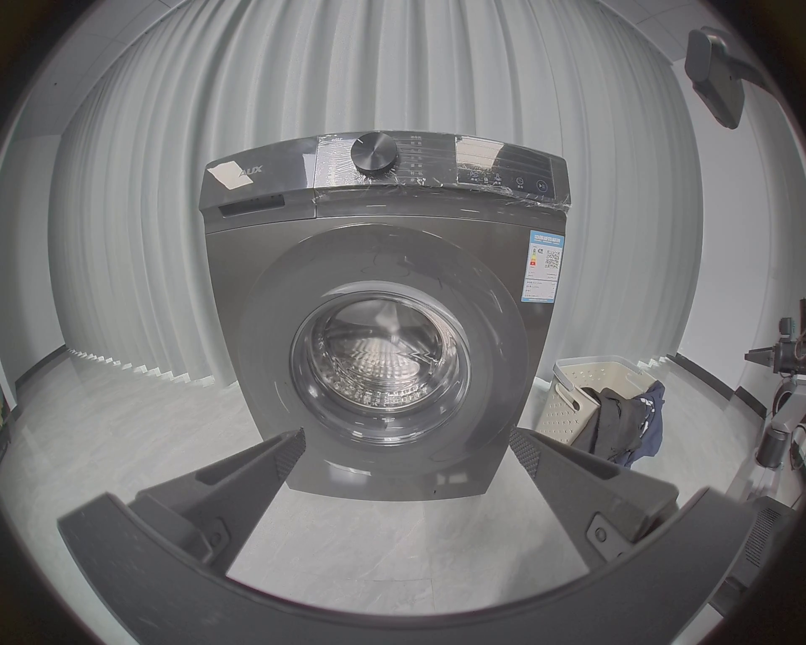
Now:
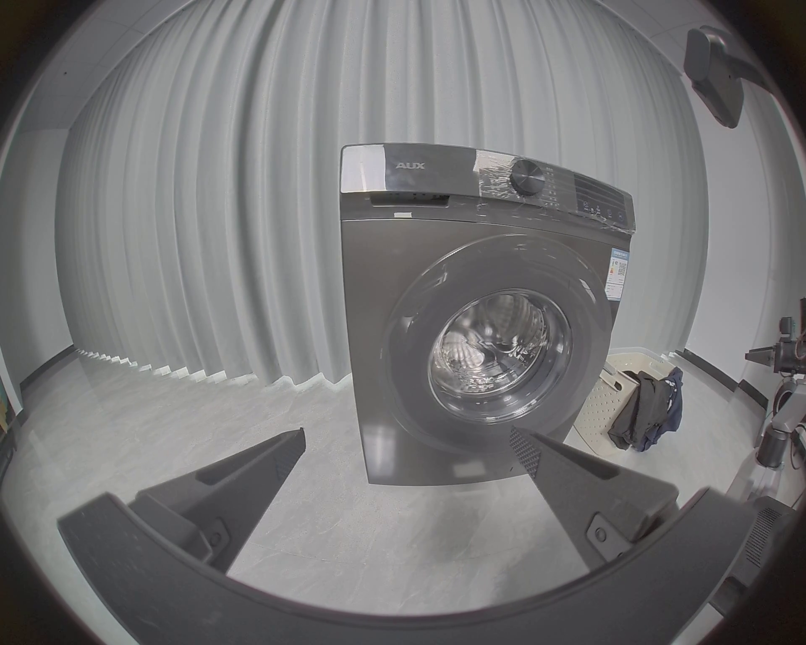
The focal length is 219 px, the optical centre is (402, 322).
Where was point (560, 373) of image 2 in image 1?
[463, 394]
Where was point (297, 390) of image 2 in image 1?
hidden
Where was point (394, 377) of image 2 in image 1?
[261, 386]
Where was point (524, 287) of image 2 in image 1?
[381, 287]
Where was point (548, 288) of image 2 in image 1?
[412, 289]
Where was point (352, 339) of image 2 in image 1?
[230, 346]
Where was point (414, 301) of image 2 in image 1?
[256, 310]
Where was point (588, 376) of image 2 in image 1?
[501, 400]
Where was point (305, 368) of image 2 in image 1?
hidden
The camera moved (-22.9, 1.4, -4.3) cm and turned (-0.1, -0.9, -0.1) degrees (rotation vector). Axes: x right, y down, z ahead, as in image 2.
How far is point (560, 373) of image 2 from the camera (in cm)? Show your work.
Match in image 1: (463, 394)
Lens distortion: too large to triangulate
Estimated depth ~ 40.3 cm
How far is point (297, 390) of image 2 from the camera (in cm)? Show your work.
Match in image 1: hidden, so can't triangulate
Estimated depth ~ 100.1 cm
